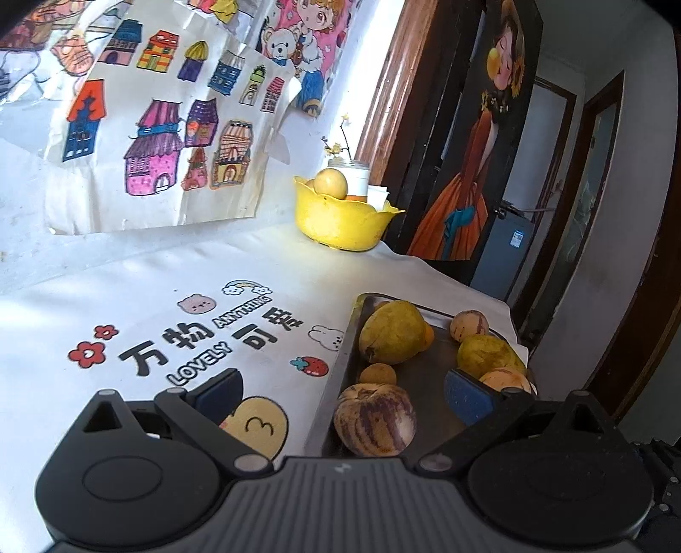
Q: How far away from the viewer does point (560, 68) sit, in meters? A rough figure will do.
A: Close to 1.62 meters.
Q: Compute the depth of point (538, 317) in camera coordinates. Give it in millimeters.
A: Looks like 2120 millimeters.
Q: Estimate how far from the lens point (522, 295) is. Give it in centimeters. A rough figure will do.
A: That's 224 centimeters.
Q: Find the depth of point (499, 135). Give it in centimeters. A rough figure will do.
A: Estimated at 110 centimeters.
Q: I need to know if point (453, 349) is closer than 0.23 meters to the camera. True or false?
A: False
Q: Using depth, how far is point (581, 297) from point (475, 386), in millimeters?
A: approx 1564 millimeters
